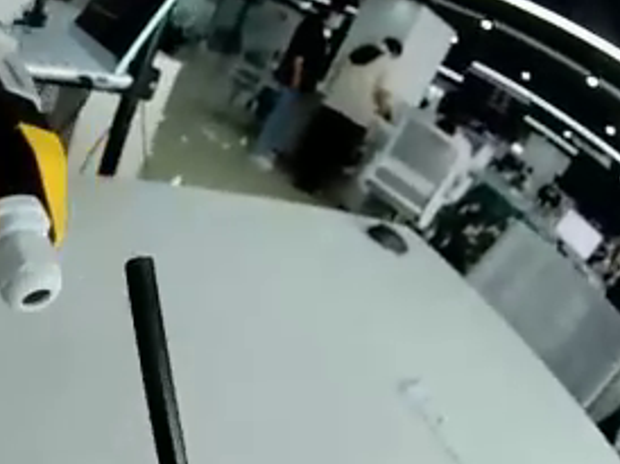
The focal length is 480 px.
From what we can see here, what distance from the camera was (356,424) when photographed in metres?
0.46

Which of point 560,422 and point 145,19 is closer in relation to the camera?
point 145,19

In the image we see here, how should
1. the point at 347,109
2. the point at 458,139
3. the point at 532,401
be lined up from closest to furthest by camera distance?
the point at 532,401 < the point at 458,139 < the point at 347,109

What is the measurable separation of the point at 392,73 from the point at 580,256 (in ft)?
6.42

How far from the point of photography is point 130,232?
0.55 m

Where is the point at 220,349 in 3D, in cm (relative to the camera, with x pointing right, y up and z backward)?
(-8.5, -11.4, -44.8)

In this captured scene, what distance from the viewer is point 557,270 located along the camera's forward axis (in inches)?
42.36

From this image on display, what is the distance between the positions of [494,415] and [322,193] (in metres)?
3.25

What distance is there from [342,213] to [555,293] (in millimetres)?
559

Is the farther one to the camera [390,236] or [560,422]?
[390,236]

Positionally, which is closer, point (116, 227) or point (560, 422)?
point (116, 227)

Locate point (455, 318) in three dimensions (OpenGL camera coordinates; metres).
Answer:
(0.288, -0.152, -0.892)

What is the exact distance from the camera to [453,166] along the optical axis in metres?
2.77

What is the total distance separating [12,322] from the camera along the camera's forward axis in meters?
0.33

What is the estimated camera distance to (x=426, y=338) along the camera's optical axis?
2.406 feet

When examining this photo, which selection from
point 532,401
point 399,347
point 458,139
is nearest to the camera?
point 399,347

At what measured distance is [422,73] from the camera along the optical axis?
503.0 cm

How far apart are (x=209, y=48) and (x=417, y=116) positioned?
3200 mm

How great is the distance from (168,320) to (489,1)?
17.725 ft

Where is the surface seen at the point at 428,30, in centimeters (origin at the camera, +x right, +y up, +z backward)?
(142.3, 225.0, -493.1)

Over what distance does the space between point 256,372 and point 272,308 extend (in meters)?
0.13

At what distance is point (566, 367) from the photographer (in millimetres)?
990

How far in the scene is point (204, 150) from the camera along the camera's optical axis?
11.708 feet
